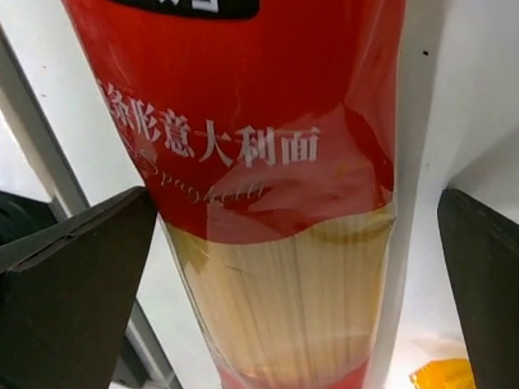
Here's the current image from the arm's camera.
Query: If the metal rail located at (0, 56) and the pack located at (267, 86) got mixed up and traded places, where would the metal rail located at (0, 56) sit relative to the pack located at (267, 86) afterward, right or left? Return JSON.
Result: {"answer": "right"}
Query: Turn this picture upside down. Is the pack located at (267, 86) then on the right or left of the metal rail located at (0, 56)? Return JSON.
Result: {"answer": "left"}
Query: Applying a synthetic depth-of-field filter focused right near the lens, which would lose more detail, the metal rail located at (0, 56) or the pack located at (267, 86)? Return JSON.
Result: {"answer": "the metal rail"}
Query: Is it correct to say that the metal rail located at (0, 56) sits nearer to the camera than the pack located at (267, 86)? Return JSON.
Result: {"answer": "no"}
